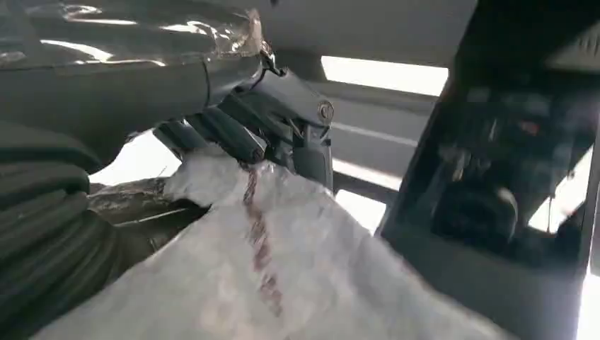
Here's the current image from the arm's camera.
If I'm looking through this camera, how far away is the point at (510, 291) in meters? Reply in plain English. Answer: The camera is 0.225 m from the point at (510, 291).
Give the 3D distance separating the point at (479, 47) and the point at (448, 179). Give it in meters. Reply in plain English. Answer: ~0.183 m
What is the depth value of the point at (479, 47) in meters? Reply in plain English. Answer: Its depth is about 0.357 m.
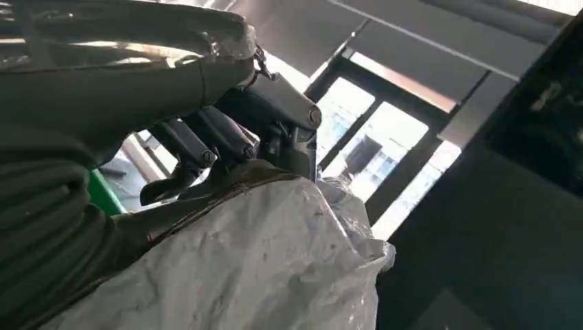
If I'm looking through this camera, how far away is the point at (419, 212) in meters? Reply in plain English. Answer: The camera is 0.234 m from the point at (419, 212).
